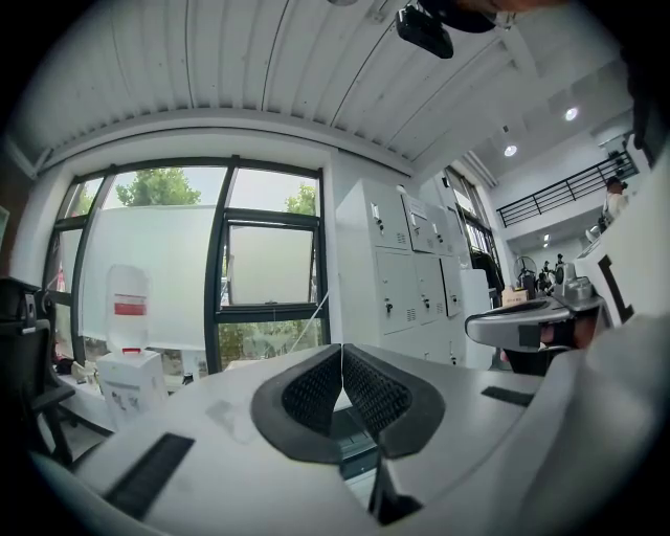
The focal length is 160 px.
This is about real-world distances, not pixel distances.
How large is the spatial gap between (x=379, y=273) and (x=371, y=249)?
0.425 ft

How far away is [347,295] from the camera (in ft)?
3.378

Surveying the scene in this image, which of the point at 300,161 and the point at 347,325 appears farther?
the point at 300,161

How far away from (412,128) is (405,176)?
629 millimetres

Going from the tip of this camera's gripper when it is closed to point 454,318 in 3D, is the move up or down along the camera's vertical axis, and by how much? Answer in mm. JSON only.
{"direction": "down", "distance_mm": 322}

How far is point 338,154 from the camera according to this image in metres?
1.444

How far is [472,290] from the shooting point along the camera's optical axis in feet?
3.666

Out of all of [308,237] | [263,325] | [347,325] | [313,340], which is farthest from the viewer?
[308,237]

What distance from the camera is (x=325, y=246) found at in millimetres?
1429

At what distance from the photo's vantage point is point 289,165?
1.512 metres

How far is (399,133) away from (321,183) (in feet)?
3.675

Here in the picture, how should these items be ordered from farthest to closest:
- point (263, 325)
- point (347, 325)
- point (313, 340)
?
point (313, 340)
point (263, 325)
point (347, 325)

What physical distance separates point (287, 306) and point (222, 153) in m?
1.647

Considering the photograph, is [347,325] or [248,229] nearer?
[347,325]

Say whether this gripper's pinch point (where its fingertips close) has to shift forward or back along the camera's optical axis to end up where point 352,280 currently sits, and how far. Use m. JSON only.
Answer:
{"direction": "forward", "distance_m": 0.857}

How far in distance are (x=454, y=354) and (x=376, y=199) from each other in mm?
1210

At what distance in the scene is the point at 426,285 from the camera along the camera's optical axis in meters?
0.907

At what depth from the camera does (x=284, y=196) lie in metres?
1.460

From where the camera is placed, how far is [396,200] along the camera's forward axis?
0.965 metres

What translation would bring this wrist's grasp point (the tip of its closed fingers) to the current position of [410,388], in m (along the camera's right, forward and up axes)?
(0.019, -0.062, 0.008)

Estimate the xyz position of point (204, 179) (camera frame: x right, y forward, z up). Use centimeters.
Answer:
(-129.3, 113.1, 84.7)

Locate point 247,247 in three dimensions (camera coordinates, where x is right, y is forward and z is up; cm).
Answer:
(-80.9, 127.9, 17.6)

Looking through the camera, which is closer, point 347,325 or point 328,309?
point 347,325

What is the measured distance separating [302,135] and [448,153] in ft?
5.408

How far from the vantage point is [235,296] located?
1172 mm

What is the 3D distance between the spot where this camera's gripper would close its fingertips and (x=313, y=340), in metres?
1.412

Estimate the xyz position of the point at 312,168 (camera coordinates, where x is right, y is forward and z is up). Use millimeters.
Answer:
(-303, 1605, 1126)
